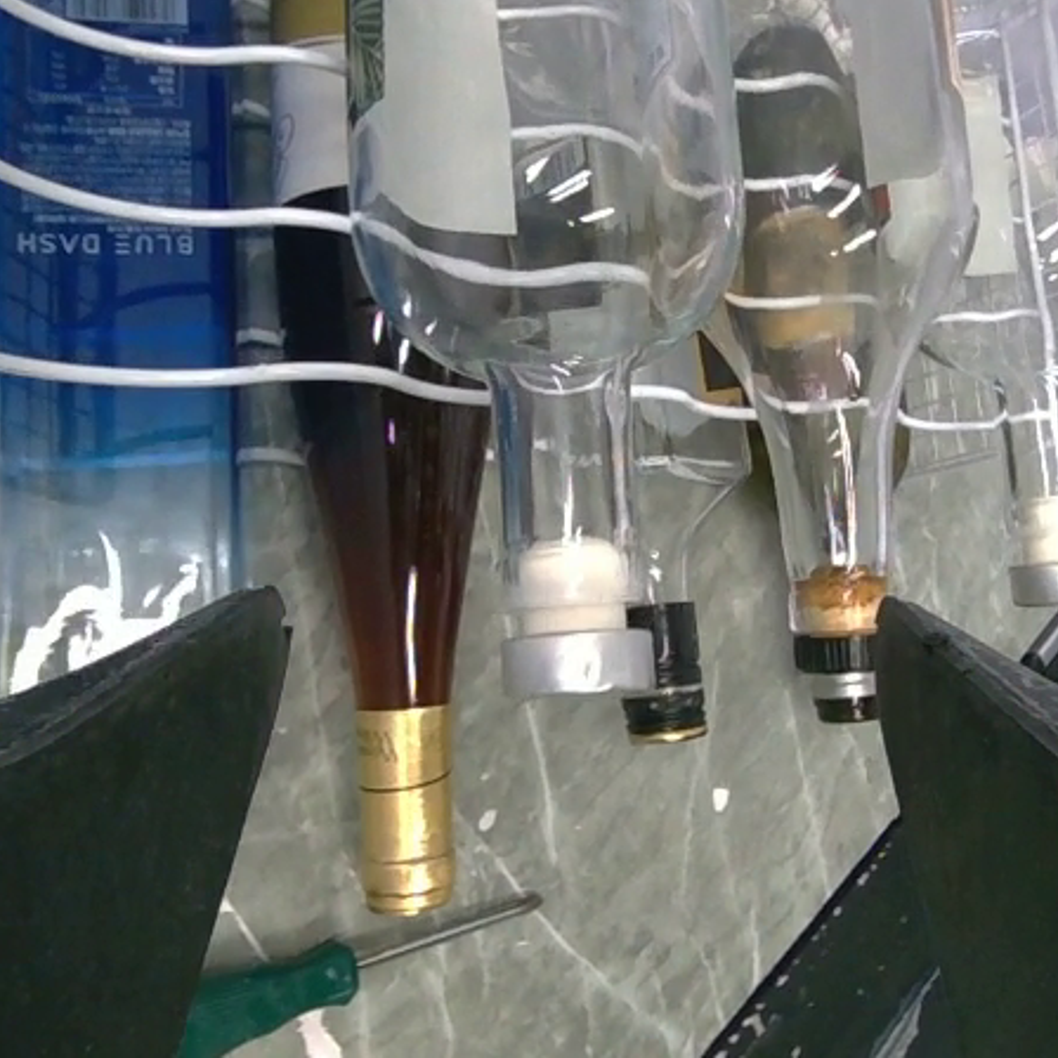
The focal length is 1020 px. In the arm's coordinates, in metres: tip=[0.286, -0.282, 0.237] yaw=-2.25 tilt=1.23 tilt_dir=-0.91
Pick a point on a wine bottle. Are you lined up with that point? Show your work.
Wine bottle: at (395, 445)
Going straight down, the gripper lands at: (229, 704)
Error right in the picture ≈ 0.027 m
Error up in the picture ≈ 0.077 m
Picture right, in the arm's axes = (cos(yaw), sin(yaw)) = (cos(-2.25), sin(-2.25)) = (-0.628, -0.778)
Picture up, in the arm's axes = (-sin(yaw), cos(yaw)) = (0.778, -0.628)
Move = error right × picture right + error up × picture up = 0.027 × (-0.628, -0.778) + 0.077 × (0.778, -0.628) = (0.043, -0.069) m
Goal = tip + move = (0.286, -0.282) + (0.043, -0.069) = (0.329, -0.351) m
Length of the move = √(0.043² + (-0.069)²) = 0.081 m
Lined up (within 0.02 m)? 0.081 ≥ 0.02, so no
